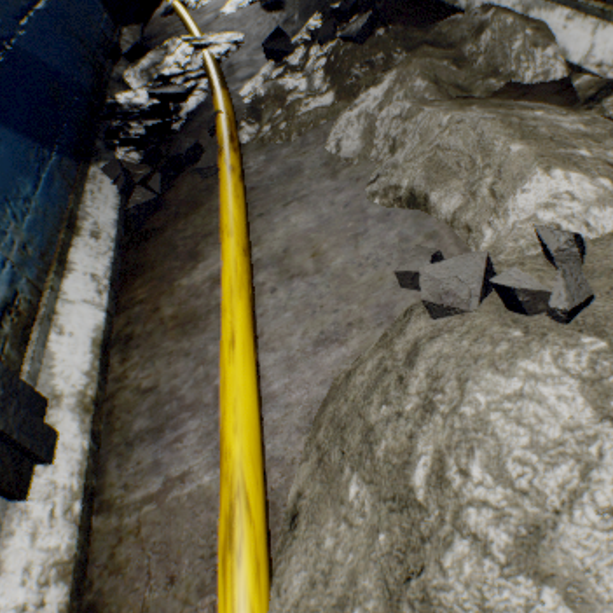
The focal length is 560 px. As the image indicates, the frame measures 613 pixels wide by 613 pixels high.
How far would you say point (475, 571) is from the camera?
0.71m

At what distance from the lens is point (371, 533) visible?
2.64 feet

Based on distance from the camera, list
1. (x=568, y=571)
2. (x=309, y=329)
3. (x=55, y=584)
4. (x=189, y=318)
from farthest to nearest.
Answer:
(x=189, y=318) > (x=309, y=329) > (x=55, y=584) > (x=568, y=571)

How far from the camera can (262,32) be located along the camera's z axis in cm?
309

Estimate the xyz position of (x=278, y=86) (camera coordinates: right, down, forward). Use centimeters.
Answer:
(-10, -88, 217)

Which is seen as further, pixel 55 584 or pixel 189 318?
pixel 189 318

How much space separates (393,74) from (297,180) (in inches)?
20.2

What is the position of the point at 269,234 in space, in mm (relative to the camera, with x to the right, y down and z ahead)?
(-100, -214, 1631)

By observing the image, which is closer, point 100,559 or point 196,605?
point 196,605

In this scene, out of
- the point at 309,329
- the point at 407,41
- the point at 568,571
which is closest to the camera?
the point at 568,571

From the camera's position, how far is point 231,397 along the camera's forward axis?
3.81 feet

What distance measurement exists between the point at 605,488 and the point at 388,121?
50.4 inches

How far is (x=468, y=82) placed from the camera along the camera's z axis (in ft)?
5.62

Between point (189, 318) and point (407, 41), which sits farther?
point (407, 41)

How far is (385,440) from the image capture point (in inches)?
35.2

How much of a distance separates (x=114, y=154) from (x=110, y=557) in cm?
180

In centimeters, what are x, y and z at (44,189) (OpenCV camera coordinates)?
(-83, -39, 187)

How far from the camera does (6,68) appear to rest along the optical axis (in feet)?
6.60

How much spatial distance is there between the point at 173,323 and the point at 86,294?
0.32 metres

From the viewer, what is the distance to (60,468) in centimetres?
123

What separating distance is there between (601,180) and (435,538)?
2.51ft

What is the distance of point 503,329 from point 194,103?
226cm

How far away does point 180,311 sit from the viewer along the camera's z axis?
1560 mm
